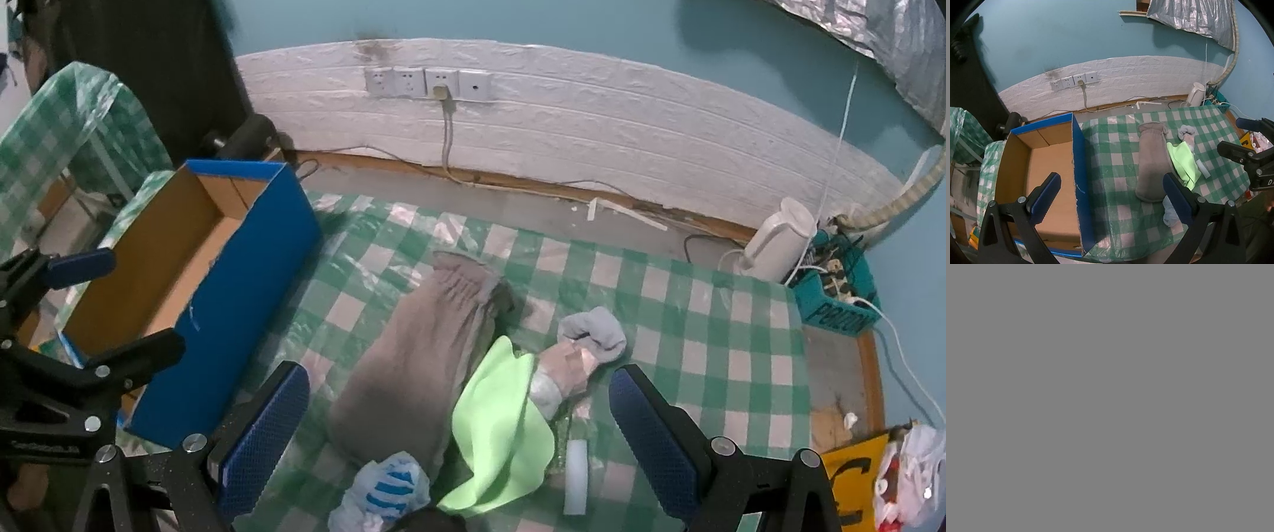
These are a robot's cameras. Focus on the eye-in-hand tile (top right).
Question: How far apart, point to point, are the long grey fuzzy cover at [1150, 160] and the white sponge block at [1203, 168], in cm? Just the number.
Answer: 18.5

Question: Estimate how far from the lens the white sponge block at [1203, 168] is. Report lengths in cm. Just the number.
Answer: 28.5

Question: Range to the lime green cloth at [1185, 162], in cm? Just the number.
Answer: 26.2

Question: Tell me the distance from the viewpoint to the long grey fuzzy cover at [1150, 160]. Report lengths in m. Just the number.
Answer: 0.282

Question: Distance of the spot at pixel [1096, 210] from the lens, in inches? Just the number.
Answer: 9.6

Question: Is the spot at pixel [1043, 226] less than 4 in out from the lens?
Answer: No

